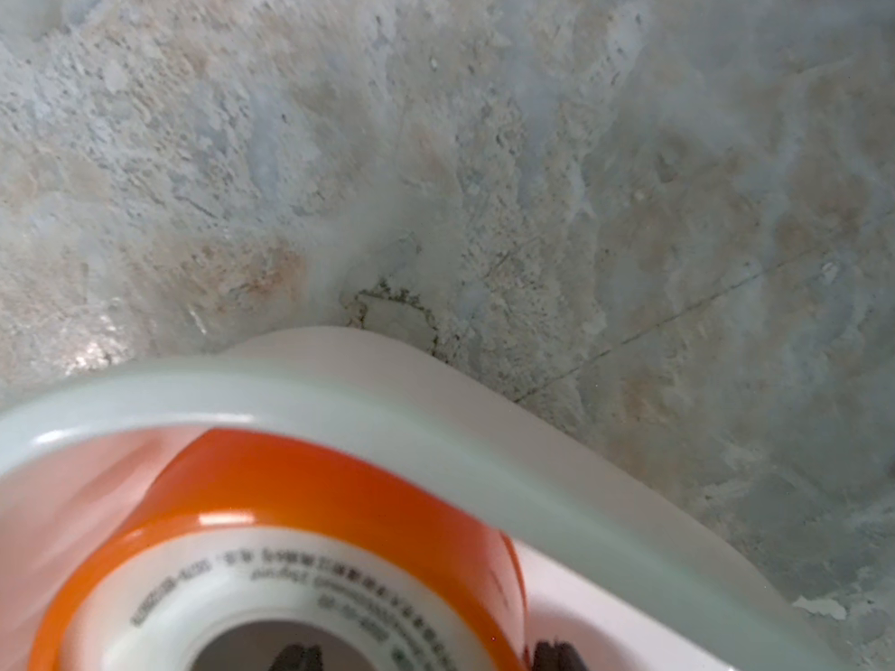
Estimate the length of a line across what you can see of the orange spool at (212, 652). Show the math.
Real size ≈ 6.3 cm
Edges: (33, 649), (523, 659)
Size in the image = √((523 − 33)² + (659 − 649)²) = 490 px
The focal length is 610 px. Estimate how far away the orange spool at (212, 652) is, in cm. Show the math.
Depth = focal length × real size ÷ size in the image = 610 × 6.3 ÷ 490 = 7.8 cm
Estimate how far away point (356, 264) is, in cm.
12.2
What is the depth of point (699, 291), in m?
0.122
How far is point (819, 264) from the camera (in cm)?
12.0
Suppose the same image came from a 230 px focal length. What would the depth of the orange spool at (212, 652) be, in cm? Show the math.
Depth = focal length × real size ÷ size in the image = 230 × 6.3 ÷ 490 = 3.0 cm
